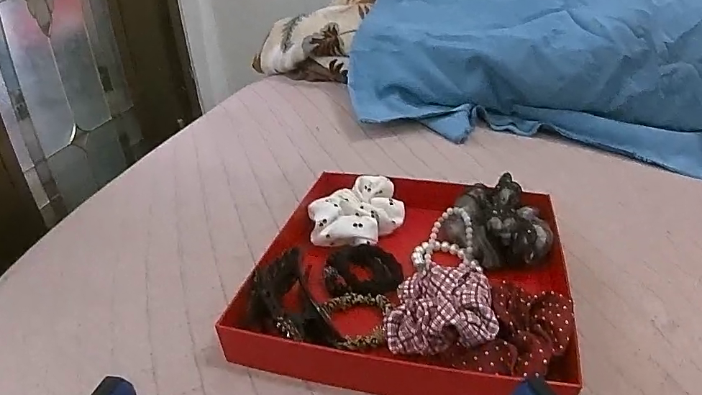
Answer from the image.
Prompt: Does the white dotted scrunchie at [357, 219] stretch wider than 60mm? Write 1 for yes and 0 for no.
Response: 1

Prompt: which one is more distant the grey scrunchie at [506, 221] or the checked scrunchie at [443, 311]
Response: grey scrunchie

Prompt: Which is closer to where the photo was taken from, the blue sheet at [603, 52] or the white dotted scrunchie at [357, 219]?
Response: white dotted scrunchie

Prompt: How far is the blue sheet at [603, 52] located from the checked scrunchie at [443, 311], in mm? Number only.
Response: 540

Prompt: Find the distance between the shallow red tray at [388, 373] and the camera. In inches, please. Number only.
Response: 10.2

